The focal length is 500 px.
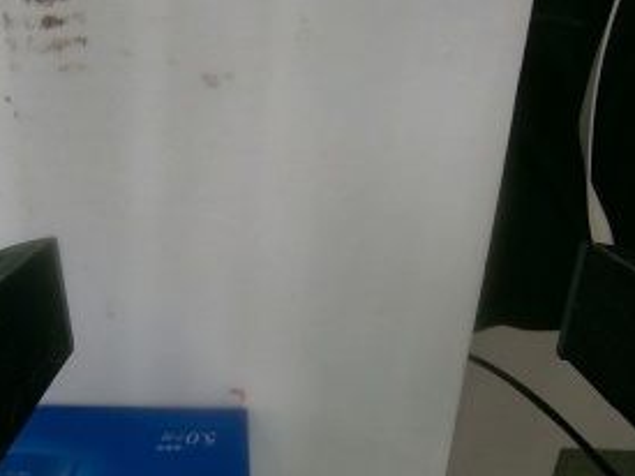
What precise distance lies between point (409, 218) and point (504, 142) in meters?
0.065

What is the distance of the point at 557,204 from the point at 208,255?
26.7cm

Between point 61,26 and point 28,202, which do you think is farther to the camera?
point 28,202

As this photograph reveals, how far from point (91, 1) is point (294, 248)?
6.43 inches

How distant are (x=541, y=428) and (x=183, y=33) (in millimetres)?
1243

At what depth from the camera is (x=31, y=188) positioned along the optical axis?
0.251m

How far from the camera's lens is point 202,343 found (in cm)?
29.6

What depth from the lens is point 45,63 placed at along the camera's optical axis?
0.768 feet

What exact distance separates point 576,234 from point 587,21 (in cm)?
14.8

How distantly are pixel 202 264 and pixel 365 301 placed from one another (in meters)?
0.100

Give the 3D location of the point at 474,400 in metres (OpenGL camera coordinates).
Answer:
(0.341, -0.359, -1.142)

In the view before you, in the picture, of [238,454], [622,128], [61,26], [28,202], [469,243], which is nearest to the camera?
[61,26]

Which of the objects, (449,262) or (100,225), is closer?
(100,225)

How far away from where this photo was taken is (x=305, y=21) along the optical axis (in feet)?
0.820

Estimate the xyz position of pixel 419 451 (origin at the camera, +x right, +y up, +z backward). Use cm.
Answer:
(6.8, -14.5, -34.9)

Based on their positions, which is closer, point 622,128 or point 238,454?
point 238,454

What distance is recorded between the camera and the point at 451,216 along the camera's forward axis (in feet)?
0.974

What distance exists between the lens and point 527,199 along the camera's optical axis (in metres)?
0.396

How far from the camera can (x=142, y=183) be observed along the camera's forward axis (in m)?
0.260

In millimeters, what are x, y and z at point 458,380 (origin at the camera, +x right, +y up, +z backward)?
(90, -92, -335)

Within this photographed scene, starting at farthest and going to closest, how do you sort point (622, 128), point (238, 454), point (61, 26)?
1. point (622, 128)
2. point (238, 454)
3. point (61, 26)

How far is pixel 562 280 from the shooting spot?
1.375 ft

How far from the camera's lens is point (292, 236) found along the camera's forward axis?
284mm
